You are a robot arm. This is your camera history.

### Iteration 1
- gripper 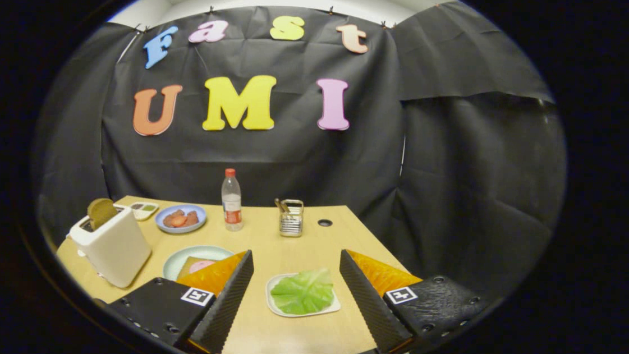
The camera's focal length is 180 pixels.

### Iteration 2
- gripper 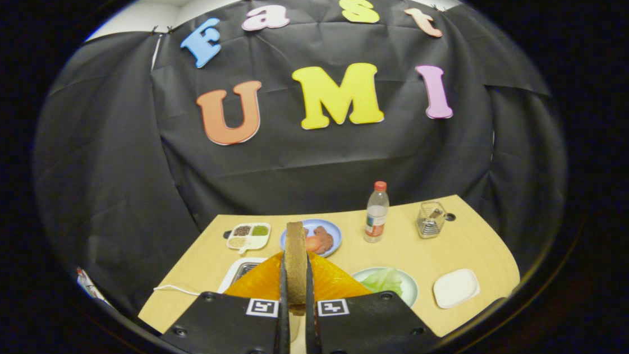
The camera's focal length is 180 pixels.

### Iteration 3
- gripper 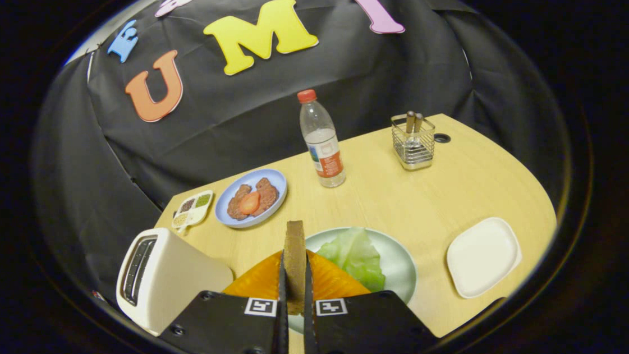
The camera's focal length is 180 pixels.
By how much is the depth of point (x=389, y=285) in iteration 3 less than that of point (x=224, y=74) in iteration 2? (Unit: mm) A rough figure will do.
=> 444 mm.
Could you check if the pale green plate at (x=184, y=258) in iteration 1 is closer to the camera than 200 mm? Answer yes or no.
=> No.
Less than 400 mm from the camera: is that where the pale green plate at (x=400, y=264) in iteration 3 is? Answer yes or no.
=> Yes.
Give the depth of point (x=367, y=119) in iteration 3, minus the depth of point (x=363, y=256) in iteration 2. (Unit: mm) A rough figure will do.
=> 188 mm.
